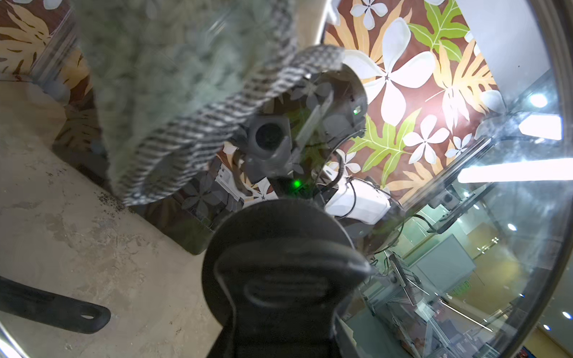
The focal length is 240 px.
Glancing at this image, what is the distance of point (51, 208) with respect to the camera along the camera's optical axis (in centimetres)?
43.3

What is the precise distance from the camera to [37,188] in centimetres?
44.0

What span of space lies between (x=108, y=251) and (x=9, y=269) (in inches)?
5.42

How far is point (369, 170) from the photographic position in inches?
31.31

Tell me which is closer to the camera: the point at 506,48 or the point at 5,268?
the point at 5,268

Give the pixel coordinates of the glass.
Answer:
(465,236)

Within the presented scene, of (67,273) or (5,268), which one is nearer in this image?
(5,268)

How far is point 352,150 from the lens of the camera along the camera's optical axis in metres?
0.77

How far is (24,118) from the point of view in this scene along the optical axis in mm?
523

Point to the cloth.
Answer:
(174,86)

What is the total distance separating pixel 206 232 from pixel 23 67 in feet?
2.01

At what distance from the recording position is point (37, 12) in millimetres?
552

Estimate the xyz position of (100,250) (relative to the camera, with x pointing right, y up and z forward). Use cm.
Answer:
(-35.2, -12.7, 45.1)

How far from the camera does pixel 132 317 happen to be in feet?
1.36

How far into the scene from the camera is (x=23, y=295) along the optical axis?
243mm

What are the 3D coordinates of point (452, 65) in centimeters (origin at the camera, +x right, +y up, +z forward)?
(48.7, 30.9, 71.5)

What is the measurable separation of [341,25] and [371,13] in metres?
0.09

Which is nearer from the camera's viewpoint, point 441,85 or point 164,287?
point 164,287

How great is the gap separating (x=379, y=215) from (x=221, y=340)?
35.4 centimetres
